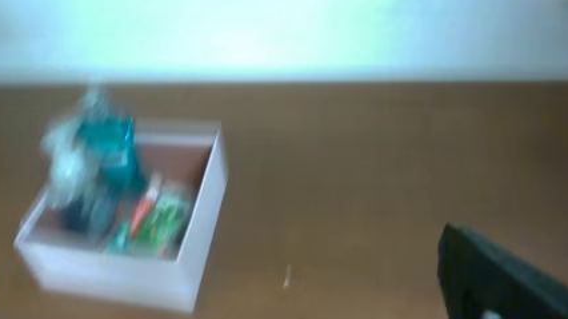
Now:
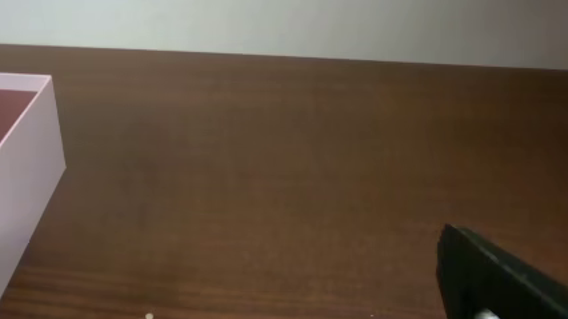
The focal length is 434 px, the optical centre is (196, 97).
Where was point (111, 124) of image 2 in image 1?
[251, 151]
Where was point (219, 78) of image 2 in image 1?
[328, 106]
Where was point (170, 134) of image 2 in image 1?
[292, 159]
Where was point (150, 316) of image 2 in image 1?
[286, 283]
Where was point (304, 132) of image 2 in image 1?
[393, 156]
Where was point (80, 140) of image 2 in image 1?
[232, 165]
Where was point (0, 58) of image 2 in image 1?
[166, 95]
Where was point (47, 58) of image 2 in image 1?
[198, 93]
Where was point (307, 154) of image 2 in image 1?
[394, 175]
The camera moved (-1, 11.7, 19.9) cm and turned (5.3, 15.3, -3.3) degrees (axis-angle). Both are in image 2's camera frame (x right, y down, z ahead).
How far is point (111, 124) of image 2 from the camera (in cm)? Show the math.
Match in image 1: (251, 151)
Lens distortion: small
Corrected for the turn = (251, 151) rotated by (-5.3, -15.3, 3.3) degrees = (130, 193)
Shift in y = 193 - 124 = 69 px
Pixels from centre = 193 - 97 = 96 px
Depth = (focal length · move down - pixels from centre · move ahead) / shift = (434 · 11.7 - 96 · 19.9) / 69 = (5077.8 - 1910.4) / 69 = 3167.4 / 69 = 45.9 cm
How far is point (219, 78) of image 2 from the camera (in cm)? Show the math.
Match in image 1: (328, 106)
Lens distortion: small
Corrected for the turn = (328, 106) rotated by (-5.3, -15.3, 3.3) degrees = (207, 149)
Shift in y = 149 - 78 = 71 px
Pixels from centre = 149 - 97 = 52 px
Depth = (focal length · move down - pixels from centre · move ahead) / shift = (434 · 11.7 - 52 · 19.9) / 71 = (5077.8 - 1034.8) / 71 = 4043 / 71 = 56.9 cm
